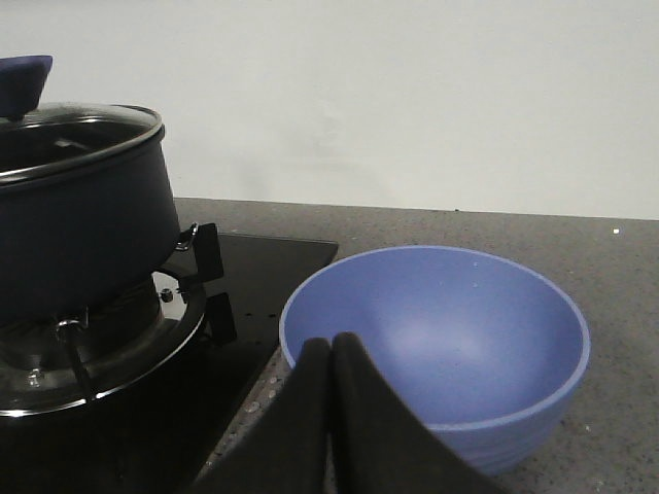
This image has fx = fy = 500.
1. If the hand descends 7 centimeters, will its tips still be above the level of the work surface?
yep
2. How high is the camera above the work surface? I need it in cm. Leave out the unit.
22.2
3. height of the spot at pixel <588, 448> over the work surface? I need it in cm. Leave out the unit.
0.0
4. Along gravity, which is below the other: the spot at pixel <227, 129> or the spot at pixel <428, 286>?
spot at pixel <428, 286>
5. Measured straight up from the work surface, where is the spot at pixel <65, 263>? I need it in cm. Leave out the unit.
9.5
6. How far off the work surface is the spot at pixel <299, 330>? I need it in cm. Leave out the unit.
5.2
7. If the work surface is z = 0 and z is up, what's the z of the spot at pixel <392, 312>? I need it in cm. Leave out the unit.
3.2
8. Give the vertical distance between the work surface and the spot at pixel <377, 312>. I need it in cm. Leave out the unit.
3.3
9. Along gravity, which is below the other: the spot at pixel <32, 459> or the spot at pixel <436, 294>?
spot at pixel <32, 459>
